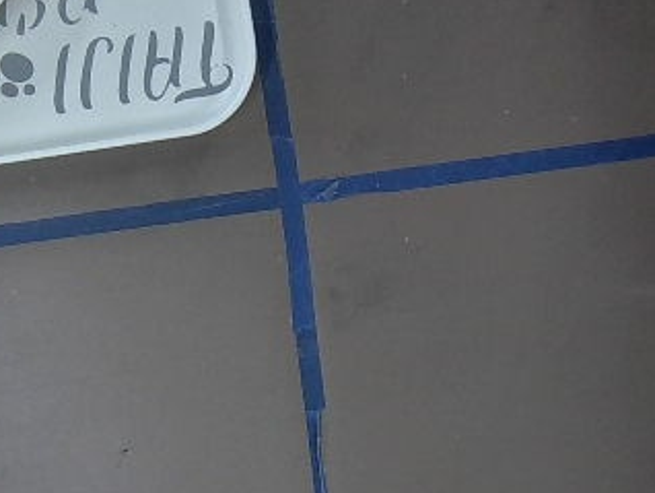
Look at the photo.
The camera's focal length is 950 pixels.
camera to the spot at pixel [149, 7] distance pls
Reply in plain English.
That's 422 millimeters.

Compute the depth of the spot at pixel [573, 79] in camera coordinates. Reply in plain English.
The spot at pixel [573, 79] sits about 434 millimeters away.

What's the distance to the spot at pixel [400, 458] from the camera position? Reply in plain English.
Roughly 450 millimeters.

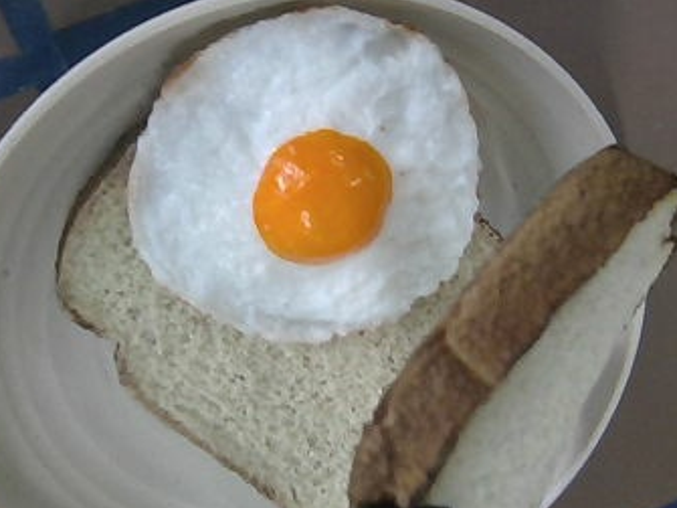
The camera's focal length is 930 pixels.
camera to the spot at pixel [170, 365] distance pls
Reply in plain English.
That's 256 millimeters.

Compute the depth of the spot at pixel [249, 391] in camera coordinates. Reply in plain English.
The spot at pixel [249, 391] sits about 265 millimeters away.

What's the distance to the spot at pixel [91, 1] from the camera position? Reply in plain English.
Roughly 230 millimeters.

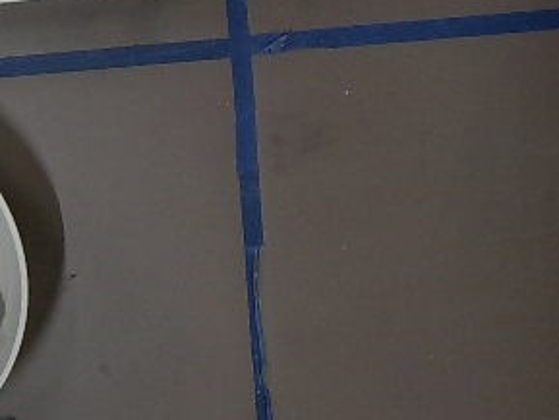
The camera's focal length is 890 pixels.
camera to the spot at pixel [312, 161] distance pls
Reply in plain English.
That's 445 millimeters.

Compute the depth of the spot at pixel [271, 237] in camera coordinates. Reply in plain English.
The spot at pixel [271, 237] sits about 455 millimeters away.

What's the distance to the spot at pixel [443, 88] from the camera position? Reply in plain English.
Roughly 438 millimeters.

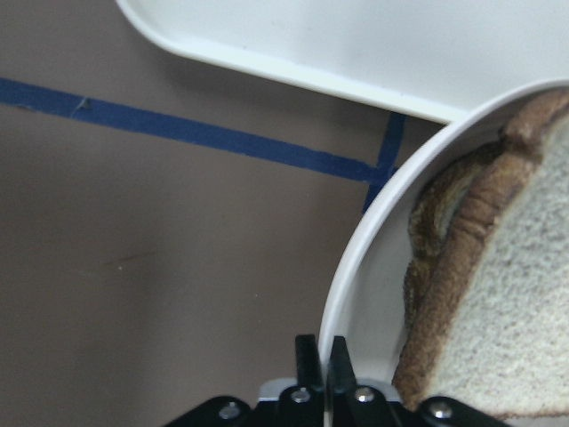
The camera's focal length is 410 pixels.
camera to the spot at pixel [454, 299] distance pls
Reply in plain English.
That's 141 millimeters.

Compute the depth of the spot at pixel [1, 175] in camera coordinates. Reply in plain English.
The spot at pixel [1, 175] sits about 176 millimeters away.

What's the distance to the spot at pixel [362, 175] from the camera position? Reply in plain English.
Roughly 216 millimeters.

